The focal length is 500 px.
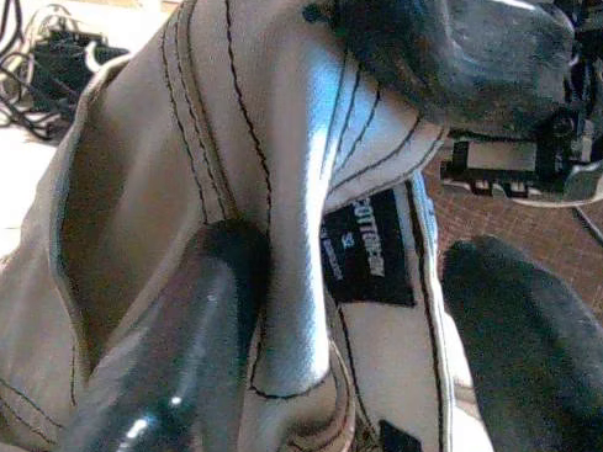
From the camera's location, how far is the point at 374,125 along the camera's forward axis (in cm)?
8.7

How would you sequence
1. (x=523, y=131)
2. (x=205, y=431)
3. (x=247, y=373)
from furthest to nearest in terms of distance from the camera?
(x=523, y=131) > (x=247, y=373) > (x=205, y=431)

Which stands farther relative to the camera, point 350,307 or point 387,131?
point 350,307

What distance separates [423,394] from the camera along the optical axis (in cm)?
13.7

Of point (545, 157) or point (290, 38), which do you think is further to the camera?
point (545, 157)

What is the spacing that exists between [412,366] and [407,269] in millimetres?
30

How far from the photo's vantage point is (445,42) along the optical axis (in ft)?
0.249

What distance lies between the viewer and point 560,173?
127mm

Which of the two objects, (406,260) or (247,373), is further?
(406,260)

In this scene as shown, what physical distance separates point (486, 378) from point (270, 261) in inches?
1.61

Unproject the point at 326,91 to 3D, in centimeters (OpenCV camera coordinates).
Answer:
(0.4, -2.2, 8.0)

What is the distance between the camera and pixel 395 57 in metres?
0.075

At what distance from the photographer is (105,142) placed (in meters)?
0.123

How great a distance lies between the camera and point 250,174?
9.6 cm

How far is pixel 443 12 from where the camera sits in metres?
0.074

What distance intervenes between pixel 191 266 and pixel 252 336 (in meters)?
0.017

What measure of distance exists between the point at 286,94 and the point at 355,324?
77 mm

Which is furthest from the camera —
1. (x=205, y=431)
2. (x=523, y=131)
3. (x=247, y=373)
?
(x=523, y=131)

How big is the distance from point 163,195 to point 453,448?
104mm

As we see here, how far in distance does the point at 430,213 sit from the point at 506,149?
33 millimetres

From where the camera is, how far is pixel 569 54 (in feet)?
0.363

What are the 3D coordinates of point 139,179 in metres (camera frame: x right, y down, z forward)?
(-0.038, -0.011, 0.117)

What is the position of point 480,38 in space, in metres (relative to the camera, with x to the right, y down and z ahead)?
(0.030, -0.031, 0.082)
